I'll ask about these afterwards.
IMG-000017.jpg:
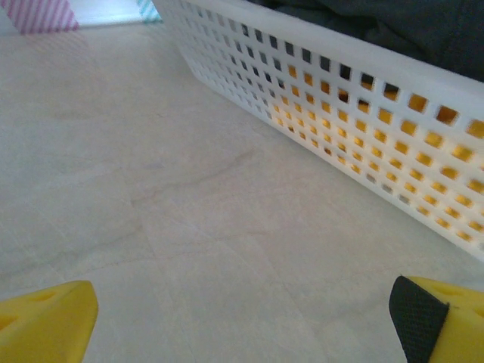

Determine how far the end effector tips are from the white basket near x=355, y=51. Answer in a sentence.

Measured at the fingertips, my distance to the white basket near x=355, y=51 is 10.3 centimeters.

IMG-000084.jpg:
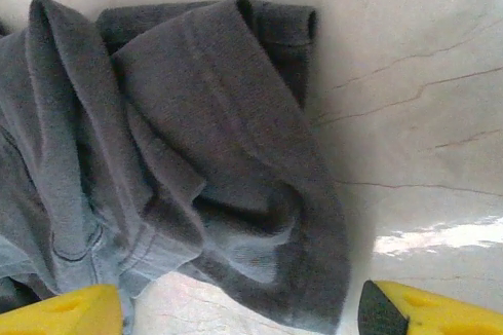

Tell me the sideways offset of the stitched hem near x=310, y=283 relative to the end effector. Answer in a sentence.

With respect to the gripper tips, the lateral displacement of the stitched hem near x=310, y=283 is 2.6 centimeters to the right.

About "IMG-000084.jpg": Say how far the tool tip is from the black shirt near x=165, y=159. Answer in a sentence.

From the fingertips, the distance to the black shirt near x=165, y=159 comes to 5.5 centimeters.

